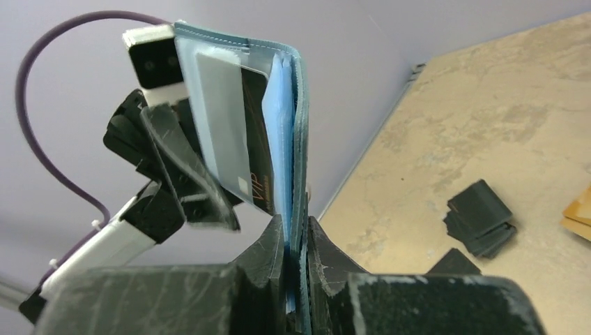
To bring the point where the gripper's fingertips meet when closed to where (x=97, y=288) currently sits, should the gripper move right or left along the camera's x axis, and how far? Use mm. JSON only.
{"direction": "left", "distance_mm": 20}

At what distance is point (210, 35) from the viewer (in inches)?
5.58

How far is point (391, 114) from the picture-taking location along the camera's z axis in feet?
2.886

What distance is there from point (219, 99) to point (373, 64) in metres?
0.826

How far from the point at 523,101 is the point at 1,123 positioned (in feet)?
3.124

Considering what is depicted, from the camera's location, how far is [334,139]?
2.828ft

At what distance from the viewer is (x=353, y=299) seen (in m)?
0.031

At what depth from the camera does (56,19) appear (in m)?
0.576

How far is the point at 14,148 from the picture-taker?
57.3 cm

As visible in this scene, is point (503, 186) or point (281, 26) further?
point (281, 26)

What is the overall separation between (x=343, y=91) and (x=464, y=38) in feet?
1.066

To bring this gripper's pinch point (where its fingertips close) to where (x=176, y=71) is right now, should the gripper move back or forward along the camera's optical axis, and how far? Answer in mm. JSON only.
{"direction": "forward", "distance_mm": 107}

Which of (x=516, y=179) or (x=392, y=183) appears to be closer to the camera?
(x=516, y=179)

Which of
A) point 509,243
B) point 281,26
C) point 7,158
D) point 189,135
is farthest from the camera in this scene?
point 281,26

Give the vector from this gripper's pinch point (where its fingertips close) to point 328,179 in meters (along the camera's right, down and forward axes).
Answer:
(0.080, -0.005, 0.720)

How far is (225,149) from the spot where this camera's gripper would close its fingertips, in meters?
0.065

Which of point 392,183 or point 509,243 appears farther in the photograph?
point 392,183

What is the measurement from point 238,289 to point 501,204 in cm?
48.2

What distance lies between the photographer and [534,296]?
0.344m

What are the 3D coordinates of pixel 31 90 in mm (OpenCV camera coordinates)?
(-516, -155, 572)

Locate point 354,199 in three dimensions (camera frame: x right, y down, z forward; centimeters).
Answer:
(12.8, 6.6, 73.0)

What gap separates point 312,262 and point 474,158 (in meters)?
0.536

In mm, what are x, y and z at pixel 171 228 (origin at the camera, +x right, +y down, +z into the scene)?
(-154, 67, 357)

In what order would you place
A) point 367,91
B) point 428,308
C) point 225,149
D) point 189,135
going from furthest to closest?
point 367,91 > point 189,135 > point 225,149 > point 428,308

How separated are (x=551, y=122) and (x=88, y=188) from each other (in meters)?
0.853

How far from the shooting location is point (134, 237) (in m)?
0.361

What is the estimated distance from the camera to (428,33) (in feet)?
2.630
